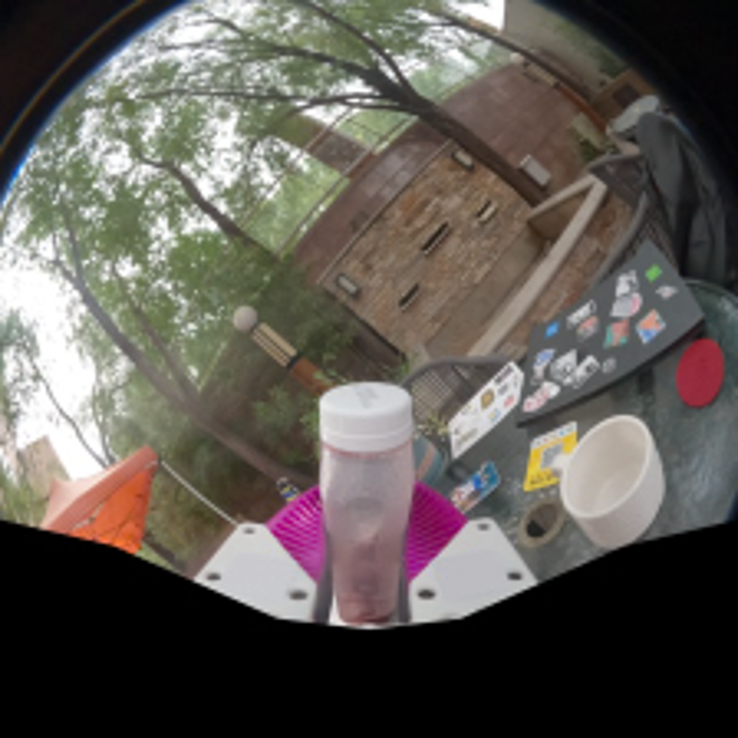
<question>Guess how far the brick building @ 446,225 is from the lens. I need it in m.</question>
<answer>roughly 2.98 metres</answer>
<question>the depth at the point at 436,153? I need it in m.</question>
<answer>roughly 2.75 metres</answer>
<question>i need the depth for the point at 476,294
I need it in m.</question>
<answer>roughly 3.09 metres</answer>
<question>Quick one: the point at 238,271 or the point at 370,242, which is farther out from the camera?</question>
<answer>the point at 370,242</answer>
